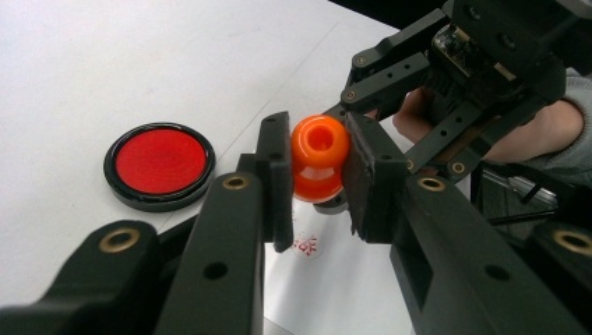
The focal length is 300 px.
Measured from the camera, the closer of the orange stamp at pixel 319,157 and the white paper at pixel 335,293 is the orange stamp.
Looking through the camera, pixel 390,97 is about 16.6 cm away.
Measured point to point, the white paper at pixel 335,293 and the orange stamp at pixel 319,157 are 11.7 cm apart.
The range from the camera to pixel 521,94 is 14.1 cm.
Relative to the camera, pixel 252,317 sits at a depth of 4.4 cm.
The depth gap between pixel 483,306 and the farther pixel 204,136 is 19.2 cm.
